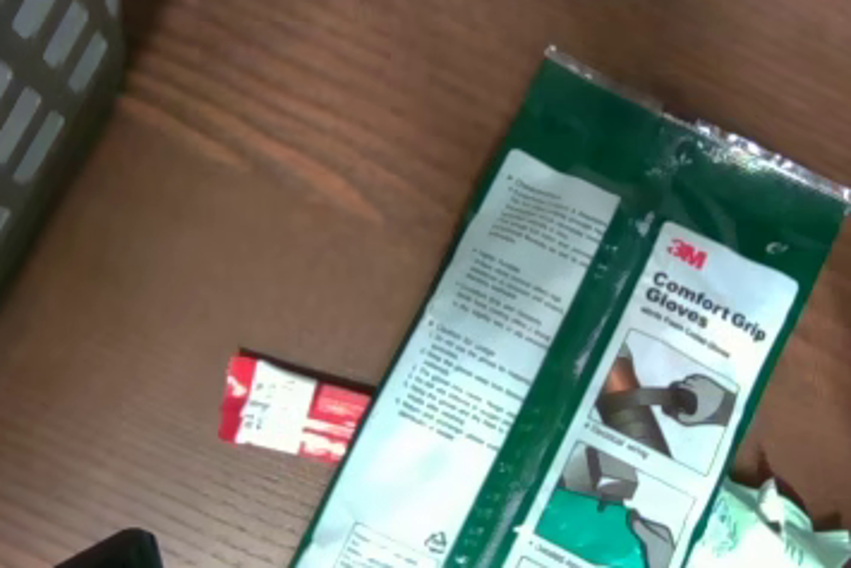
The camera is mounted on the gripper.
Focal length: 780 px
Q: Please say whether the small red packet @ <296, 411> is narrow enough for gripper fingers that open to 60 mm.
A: Yes.
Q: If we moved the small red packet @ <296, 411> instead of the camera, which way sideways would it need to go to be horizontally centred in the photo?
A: Right.
